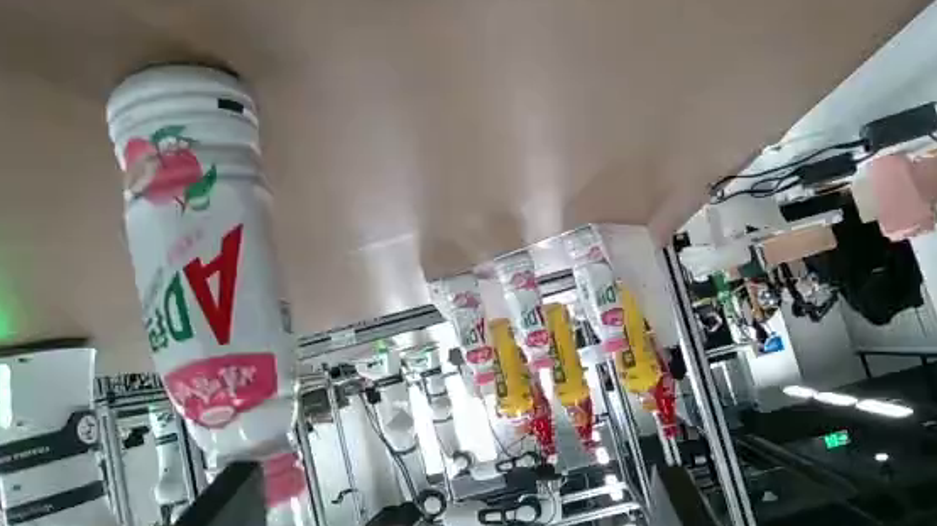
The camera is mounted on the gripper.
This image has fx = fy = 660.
Input: Tell me whether the jaws would still fall short of the pink cap seen at (284,479) once pushed 9 cm along their axis. Return JSON.
Output: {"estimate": true}
Input: What's the sideways correction so the jaws line up with the pink cap seen at (284,479) in cm? Return JSON. Use signs: + is right.
Output: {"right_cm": -8.7}
Input: Identify whether the end effector should move up or down in the wrist image to point at the pink cap seen at (284,479). Return JSON.
Output: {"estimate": "down"}
